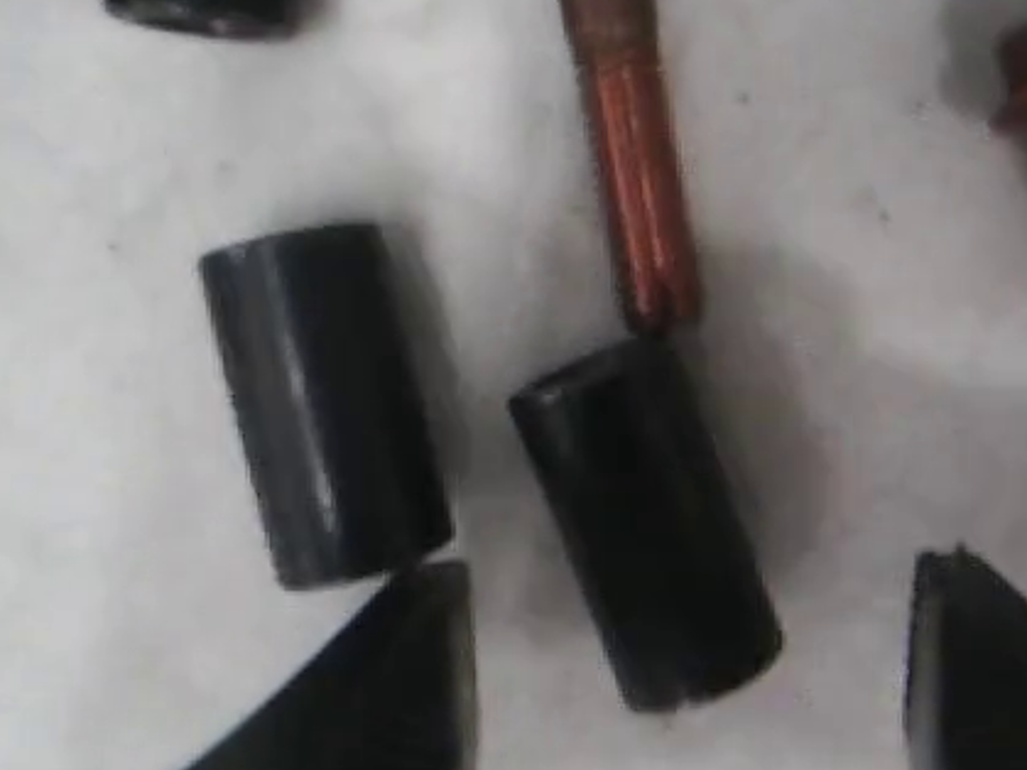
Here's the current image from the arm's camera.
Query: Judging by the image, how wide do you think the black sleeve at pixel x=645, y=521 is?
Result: 1.8 cm
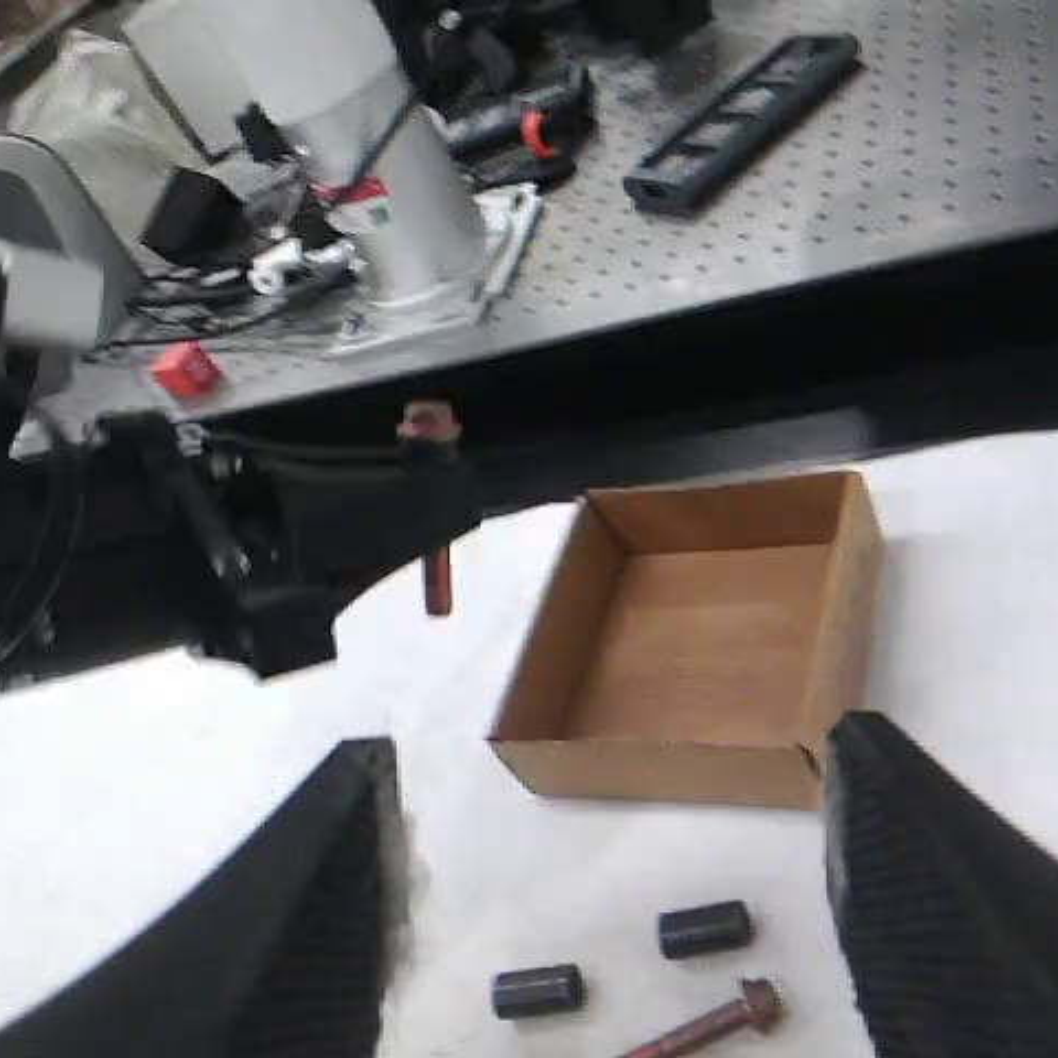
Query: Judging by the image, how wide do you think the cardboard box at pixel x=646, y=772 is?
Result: 16.6 cm
